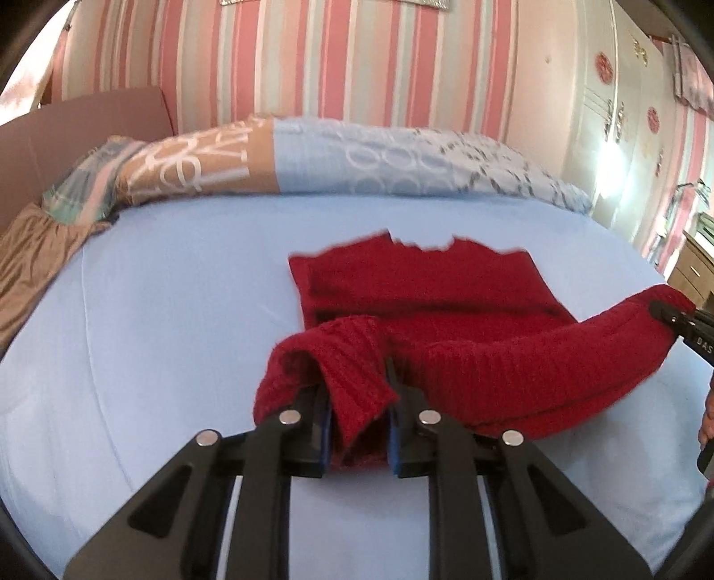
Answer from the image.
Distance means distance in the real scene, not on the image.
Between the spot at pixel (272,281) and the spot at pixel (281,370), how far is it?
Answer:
30.5 centimeters
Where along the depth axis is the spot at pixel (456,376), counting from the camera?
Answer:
12.9 centimeters
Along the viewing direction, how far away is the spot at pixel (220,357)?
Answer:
27.0 centimeters
